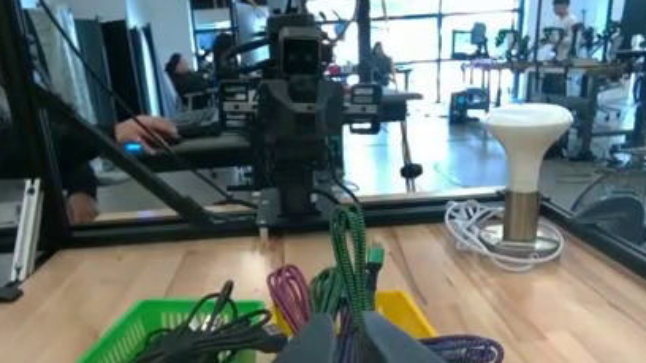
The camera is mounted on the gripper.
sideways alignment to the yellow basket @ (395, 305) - Right: 6.6 cm.
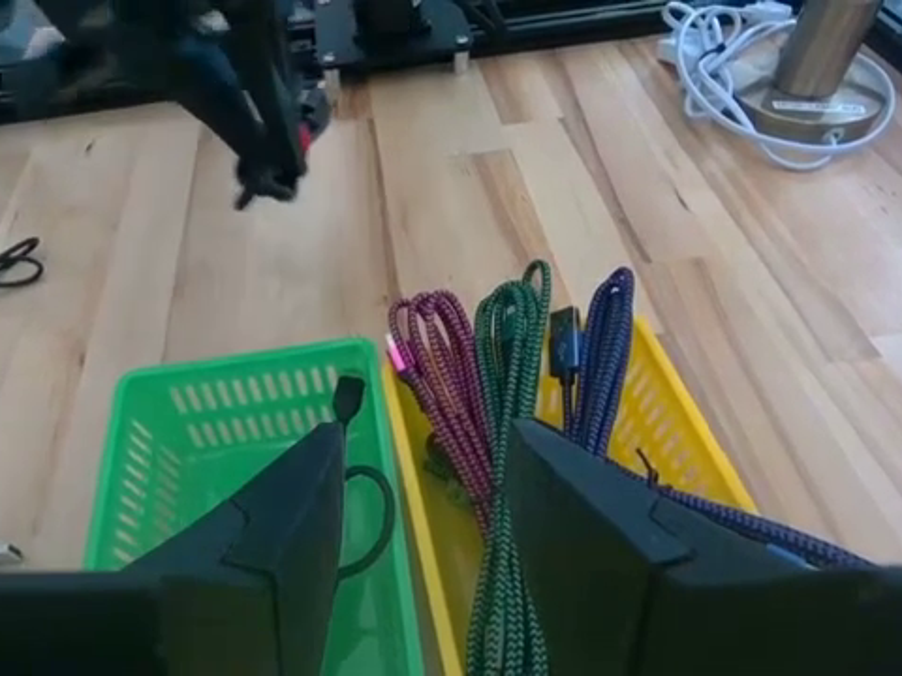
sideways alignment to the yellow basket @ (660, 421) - Right: 10.3 cm.
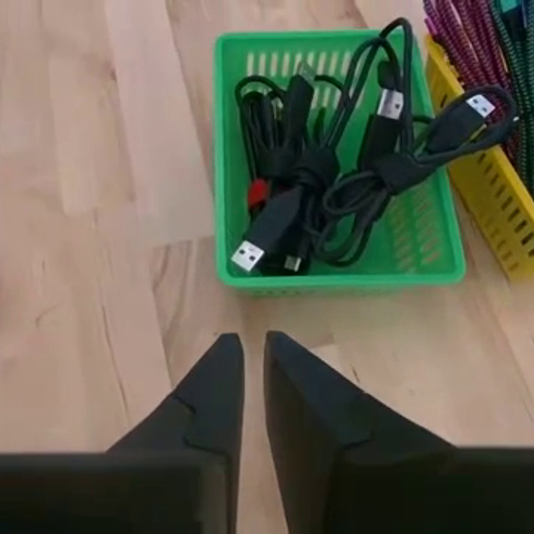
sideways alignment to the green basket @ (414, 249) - Right: 9.7 cm.
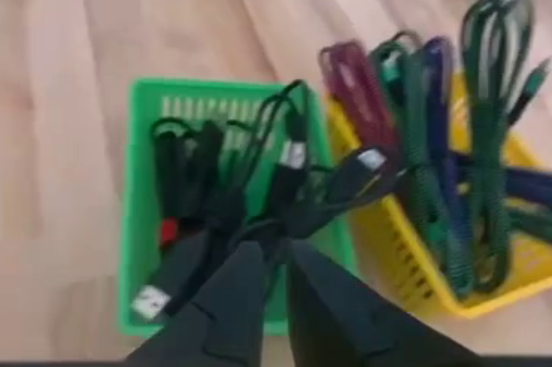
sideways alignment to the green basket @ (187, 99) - Left: 3.8 cm.
